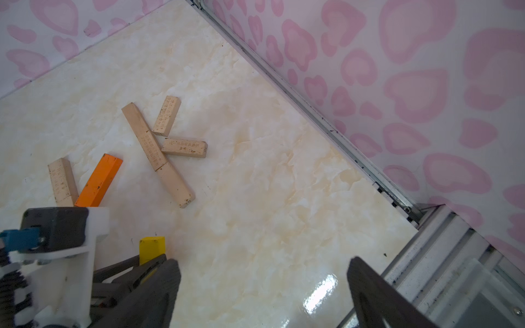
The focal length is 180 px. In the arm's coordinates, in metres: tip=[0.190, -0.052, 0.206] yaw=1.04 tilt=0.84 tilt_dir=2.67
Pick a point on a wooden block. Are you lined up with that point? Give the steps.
Wooden block: pixel (172, 101)
Going straight down, the gripper lands at: (269, 251)
Error right in the image ≈ -0.185 m
Error up in the image ≈ 0.248 m
Image right, in the arm's axes = (cos(yaw), sin(yaw)) = (cos(1.04), sin(1.04)) = (0.506, 0.862)
Image up, in the arm's axes = (-sin(yaw), cos(yaw)) = (-0.862, 0.506)
Move = error right × image right + error up × image up = -0.185 × (0.506, 0.862) + 0.248 × (-0.862, 0.506) = (-0.307, -0.034) m
Goal = tip + move = (0.190, -0.052) + (-0.307, -0.034) = (-0.117, -0.086) m
Length of the move = √((-0.307)² + (-0.034)²) = 0.309 m
Lined up (within 0.02 m)? 0.309 ≥ 0.02, so no
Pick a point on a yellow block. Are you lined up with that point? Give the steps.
Yellow block: pixel (152, 245)
Going straight down, the gripper lands at: (269, 251)
Error right in the image ≈ -0.159 m
Error up in the image ≈ 0.008 m
Image right, in the arm's axes = (cos(yaw), sin(yaw)) = (cos(1.04), sin(1.04)) = (0.506, 0.862)
Image up, in the arm's axes = (-sin(yaw), cos(yaw)) = (-0.862, 0.506)
Move = error right × image right + error up × image up = -0.159 × (0.506, 0.862) + 0.008 × (-0.862, 0.506) = (-0.087, -0.133) m
Goal = tip + move = (0.190, -0.052) + (-0.087, -0.133) = (0.103, -0.185) m
Length of the move = √((-0.087)² + (-0.133)²) = 0.159 m
Lined up (within 0.02 m)? 0.159 ≥ 0.02, so no
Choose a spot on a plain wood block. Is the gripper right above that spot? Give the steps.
Plain wood block: pixel (179, 190)
Going straight down, the gripper lands at: (269, 251)
Error right in the image ≈ -0.145 m
Error up in the image ≈ 0.085 m
Image right, in the arm's axes = (cos(yaw), sin(yaw)) = (cos(1.04), sin(1.04)) = (0.506, 0.862)
Image up, in the arm's axes = (-sin(yaw), cos(yaw)) = (-0.862, 0.506)
Move = error right × image right + error up × image up = -0.145 × (0.506, 0.862) + 0.085 × (-0.862, 0.506) = (-0.147, -0.082) m
Goal = tip + move = (0.190, -0.052) + (-0.147, -0.082) = (0.043, -0.134) m
Length of the move = √((-0.147)² + (-0.082)²) = 0.168 m
Lined up (within 0.02 m)? 0.168 ≥ 0.02, so no
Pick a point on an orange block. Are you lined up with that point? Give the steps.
Orange block: pixel (93, 192)
Going straight down, the gripper lands at: (269, 251)
Error right in the image ≈ -0.291 m
Error up in the image ≈ 0.083 m
Image right, in the arm's axes = (cos(yaw), sin(yaw)) = (cos(1.04), sin(1.04)) = (0.506, 0.862)
Image up, in the arm's axes = (-sin(yaw), cos(yaw)) = (-0.862, 0.506)
Move = error right × image right + error up × image up = -0.291 × (0.506, 0.862) + 0.083 × (-0.862, 0.506) = (-0.219, -0.209) m
Goal = tip + move = (0.190, -0.052) + (-0.219, -0.209) = (-0.029, -0.261) m
Length of the move = √((-0.219)² + (-0.209)²) = 0.303 m
Lined up (within 0.02 m)? 0.303 ≥ 0.02, so no
